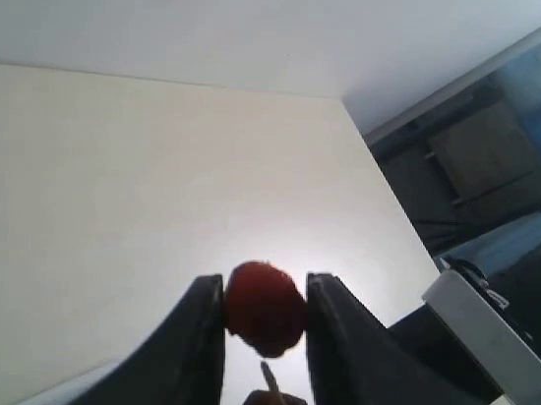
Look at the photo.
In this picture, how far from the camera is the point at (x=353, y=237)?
Close to 28.0 inches.
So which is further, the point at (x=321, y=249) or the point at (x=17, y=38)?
The point at (x=321, y=249) is further.
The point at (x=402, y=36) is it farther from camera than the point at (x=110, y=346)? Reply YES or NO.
YES.
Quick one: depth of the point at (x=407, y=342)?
That's 9.5 inches.
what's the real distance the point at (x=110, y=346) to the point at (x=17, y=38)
I'd say 9.4 inches.
